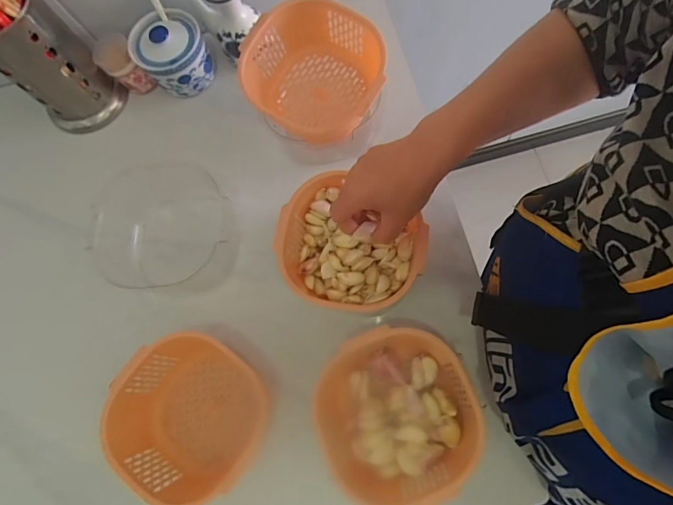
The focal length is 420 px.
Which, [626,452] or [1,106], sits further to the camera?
[1,106]

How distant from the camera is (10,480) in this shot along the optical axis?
504 mm

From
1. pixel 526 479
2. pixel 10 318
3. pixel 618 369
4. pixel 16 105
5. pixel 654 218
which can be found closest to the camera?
pixel 654 218

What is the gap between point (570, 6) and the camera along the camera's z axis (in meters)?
0.319

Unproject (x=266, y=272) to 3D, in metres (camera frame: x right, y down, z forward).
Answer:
(-0.087, 0.025, 0.540)

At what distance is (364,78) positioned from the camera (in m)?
0.529

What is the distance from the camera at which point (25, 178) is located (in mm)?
627

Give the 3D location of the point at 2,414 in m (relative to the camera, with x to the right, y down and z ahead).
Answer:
(-0.394, 0.192, 0.531)

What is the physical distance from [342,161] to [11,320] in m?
0.468

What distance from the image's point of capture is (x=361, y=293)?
47.4cm

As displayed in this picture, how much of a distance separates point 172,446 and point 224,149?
37.3 cm

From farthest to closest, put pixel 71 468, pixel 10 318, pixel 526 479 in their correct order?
1. pixel 10 318
2. pixel 71 468
3. pixel 526 479

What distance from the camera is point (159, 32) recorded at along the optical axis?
0.555 meters

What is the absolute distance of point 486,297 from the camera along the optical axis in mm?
385

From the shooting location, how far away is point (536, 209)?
1.175ft

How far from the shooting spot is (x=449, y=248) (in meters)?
0.512

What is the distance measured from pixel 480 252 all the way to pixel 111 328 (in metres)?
0.969

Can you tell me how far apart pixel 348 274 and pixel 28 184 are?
48.7cm

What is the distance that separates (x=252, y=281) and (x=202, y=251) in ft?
0.284

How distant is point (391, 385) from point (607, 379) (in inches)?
9.96

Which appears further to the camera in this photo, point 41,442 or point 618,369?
point 41,442

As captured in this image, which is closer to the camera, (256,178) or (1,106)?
(256,178)

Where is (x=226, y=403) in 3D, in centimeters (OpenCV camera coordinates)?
(-12.6, 17.5, 50.2)
